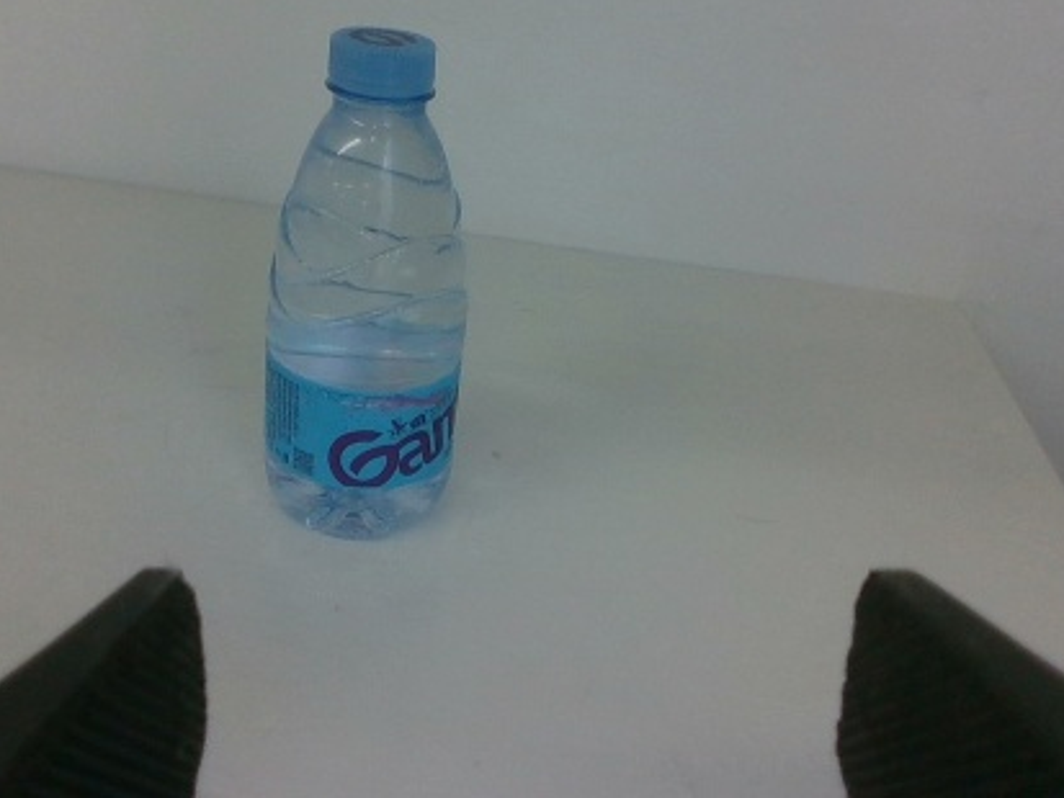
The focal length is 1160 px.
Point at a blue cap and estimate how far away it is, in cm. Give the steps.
Location: (382, 60)
Endpoints: (331, 63), (434, 63)
Apparent size = 434 - 331 = 103 px
True size ≈ 3.1 cm
Depth = focal length * true size / apparent size = 1160 * 3.1 / 103 = 34.9 cm
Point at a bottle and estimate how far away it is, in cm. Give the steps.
Location: (364, 320)
Endpoints: (360, 537), (376, 30)
Apparent size = sqrt((376 - 360)^2 + (537 - 30)^2) = 507 px
True size ≈ 17.0 cm
Depth = focal length * true size / apparent size = 1160 * 17.0 / 507 = 38.9 cm
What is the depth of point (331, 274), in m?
0.363
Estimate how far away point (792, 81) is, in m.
0.613
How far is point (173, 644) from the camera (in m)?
0.107
